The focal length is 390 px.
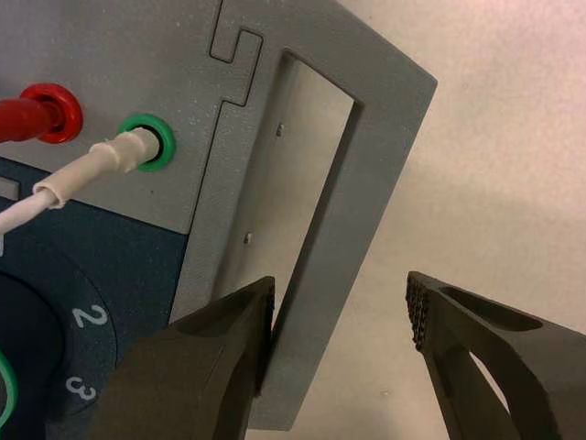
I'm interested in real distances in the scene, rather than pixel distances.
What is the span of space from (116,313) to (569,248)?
0.204 metres

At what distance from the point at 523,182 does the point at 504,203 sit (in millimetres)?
12

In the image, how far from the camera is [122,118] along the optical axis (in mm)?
108

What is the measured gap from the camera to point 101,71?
10.5cm

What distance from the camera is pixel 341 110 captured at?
0.175 meters

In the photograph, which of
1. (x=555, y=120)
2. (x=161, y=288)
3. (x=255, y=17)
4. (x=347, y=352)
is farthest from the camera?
(x=347, y=352)

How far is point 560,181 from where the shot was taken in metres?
0.176

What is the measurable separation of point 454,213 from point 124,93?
0.492ft

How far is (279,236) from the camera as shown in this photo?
198mm

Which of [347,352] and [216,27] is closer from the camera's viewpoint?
[216,27]

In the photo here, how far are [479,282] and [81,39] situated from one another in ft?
0.638

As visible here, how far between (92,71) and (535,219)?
0.632 feet

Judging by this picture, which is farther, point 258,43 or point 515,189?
point 515,189

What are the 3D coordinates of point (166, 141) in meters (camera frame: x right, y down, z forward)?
(-0.033, -0.021, 0.105)

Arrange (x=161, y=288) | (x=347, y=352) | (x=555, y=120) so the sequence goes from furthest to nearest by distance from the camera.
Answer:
(x=347, y=352)
(x=555, y=120)
(x=161, y=288)

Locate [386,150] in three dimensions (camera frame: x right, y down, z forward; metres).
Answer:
(0.025, -0.018, 0.100)

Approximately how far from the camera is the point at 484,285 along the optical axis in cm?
19.7

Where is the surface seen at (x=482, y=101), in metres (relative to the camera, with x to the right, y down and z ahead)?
(0.084, -0.053, 0.168)

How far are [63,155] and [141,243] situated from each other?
0.032m

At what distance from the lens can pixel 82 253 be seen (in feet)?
0.383

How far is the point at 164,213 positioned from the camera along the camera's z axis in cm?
11.2

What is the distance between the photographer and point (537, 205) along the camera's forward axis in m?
0.181

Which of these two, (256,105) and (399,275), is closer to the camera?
(256,105)
